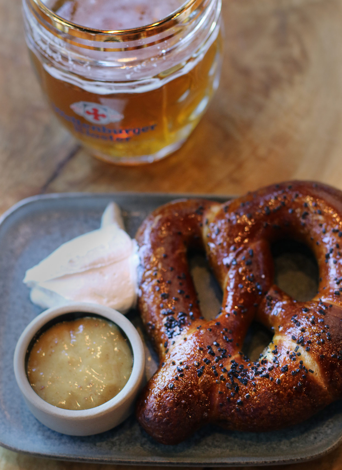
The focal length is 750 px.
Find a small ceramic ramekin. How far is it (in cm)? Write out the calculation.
Pixel: (91, 415)
Endpoints: (60, 307), (96, 433)
Size in the image = √((96 − 60)² + (433 − 307)²) = 131 px
True size ≈ 6.2 cm
Distance = focal length × true size / size in the image = 750 × 6.2 / 131 = 35.5 cm
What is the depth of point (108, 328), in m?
0.37
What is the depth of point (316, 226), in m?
0.39
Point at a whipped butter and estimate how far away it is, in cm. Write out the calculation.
Pixel: (89, 268)
Endpoints: (30, 296), (136, 247)
Size in the image = √((136 − 30)² + (296 − 247)²) = 117 px
True size ≈ 6.2 cm
Distance = focal length × true size / size in the image = 750 × 6.2 / 117 = 39.7 cm
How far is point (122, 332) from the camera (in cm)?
36.8
